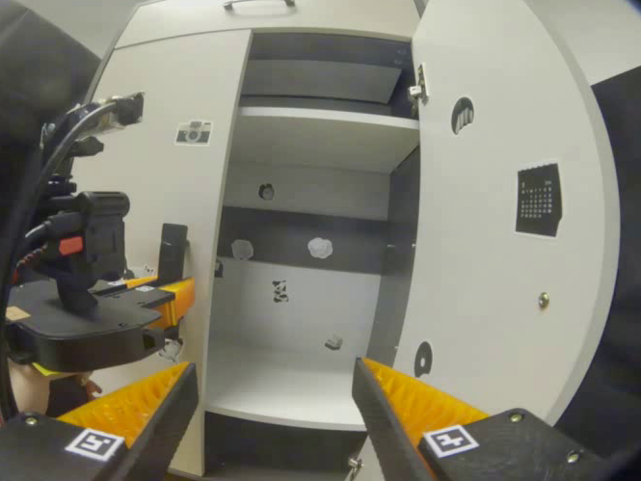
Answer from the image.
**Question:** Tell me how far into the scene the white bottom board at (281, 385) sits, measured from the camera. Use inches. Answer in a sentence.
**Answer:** Measured from the camera, the white bottom board at (281, 385) is 18.4 inches away.

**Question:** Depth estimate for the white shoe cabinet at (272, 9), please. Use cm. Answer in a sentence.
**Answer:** The depth of the white shoe cabinet at (272, 9) is 34.8 centimetres.

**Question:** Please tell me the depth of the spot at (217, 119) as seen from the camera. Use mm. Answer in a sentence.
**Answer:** From where the picture was taken, the spot at (217, 119) is about 324 millimetres away.

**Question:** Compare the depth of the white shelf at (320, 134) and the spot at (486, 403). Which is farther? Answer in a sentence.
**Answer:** Of the white shelf at (320, 134) and the spot at (486, 403), the one sitting further away is the white shelf at (320, 134).

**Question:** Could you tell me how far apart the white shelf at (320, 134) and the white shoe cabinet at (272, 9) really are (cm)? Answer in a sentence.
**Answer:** The real-world distance between the white shelf at (320, 134) and the white shoe cabinet at (272, 9) is approximately 25.4 centimetres.

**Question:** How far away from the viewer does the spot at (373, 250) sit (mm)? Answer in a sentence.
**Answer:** The estimated depth of the spot at (373, 250) from the camera is 634 millimetres.

